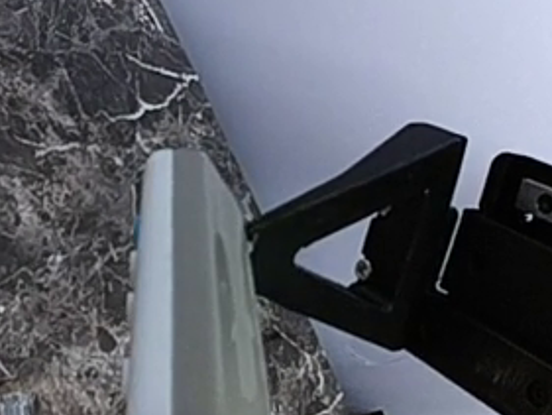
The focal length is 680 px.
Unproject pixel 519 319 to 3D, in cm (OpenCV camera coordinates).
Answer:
(6.9, 3.1, 18.1)

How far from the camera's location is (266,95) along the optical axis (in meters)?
0.706

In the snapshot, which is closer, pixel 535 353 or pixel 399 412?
pixel 535 353

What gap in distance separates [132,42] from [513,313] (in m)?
0.452

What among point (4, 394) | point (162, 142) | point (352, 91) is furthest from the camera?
point (352, 91)

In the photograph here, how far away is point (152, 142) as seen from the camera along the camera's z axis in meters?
0.519

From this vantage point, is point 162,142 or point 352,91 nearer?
point 162,142

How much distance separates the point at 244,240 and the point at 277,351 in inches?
17.51

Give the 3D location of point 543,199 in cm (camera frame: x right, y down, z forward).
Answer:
(7.8, -0.2, 18.6)

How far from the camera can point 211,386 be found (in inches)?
3.58

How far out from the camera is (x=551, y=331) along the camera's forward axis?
6.82 inches

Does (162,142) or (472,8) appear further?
(472,8)

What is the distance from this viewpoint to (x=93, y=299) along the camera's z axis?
38.7cm

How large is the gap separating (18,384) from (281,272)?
0.207m

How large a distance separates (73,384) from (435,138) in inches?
9.76

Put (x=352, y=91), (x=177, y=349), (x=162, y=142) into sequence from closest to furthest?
(x=177, y=349), (x=162, y=142), (x=352, y=91)

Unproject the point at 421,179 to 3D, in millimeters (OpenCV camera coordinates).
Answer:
(39, -7, 179)

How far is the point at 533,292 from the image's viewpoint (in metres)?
0.178

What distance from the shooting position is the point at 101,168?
17.51 inches

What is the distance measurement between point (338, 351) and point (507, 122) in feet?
1.003

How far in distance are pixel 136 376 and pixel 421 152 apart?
111 mm

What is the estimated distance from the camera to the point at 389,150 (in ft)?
0.599

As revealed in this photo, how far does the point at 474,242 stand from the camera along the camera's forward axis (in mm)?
193
